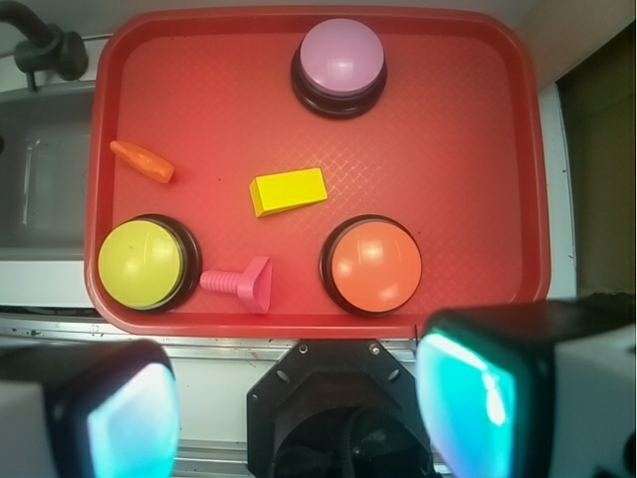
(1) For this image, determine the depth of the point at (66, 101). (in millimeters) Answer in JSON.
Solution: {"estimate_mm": 316}
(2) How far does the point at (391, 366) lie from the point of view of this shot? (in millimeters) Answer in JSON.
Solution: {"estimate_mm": 290}
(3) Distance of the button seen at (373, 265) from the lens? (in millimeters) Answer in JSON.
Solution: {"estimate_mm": 267}
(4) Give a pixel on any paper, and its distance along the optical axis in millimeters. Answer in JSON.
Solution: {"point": null, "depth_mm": null}
